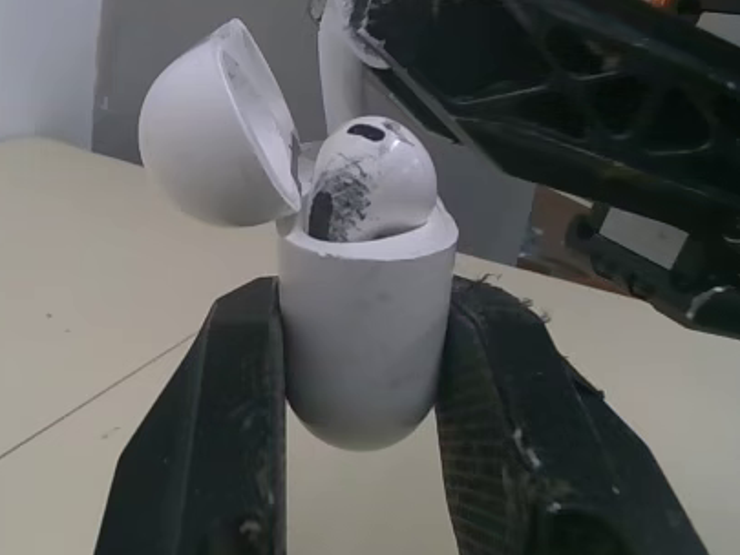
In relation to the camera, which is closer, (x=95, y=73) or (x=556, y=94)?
(x=556, y=94)

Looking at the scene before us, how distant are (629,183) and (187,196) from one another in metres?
0.057

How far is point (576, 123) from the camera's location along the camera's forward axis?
9.4 centimetres

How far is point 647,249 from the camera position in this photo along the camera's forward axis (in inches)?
4.67

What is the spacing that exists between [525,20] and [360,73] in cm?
2.3

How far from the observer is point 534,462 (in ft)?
0.209

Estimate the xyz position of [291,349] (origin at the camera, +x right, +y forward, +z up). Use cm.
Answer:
(-0.9, 8.2, -0.8)

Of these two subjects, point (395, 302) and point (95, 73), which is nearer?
point (395, 302)

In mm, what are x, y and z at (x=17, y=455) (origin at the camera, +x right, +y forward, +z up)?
(-123, 243, -62)

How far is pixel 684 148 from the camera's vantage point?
0.312ft

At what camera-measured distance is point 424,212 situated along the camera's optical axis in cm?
7.9

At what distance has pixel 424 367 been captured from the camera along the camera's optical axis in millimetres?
83

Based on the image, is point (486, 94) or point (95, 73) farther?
point (95, 73)

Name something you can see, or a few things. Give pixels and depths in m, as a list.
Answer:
- lid (212,126): 0.073 m
- white earbud case (368,351): 0.079 m

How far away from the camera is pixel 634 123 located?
94 millimetres

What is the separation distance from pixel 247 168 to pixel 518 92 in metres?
0.038

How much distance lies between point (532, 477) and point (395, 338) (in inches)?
0.86

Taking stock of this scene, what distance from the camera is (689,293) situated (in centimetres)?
11.3
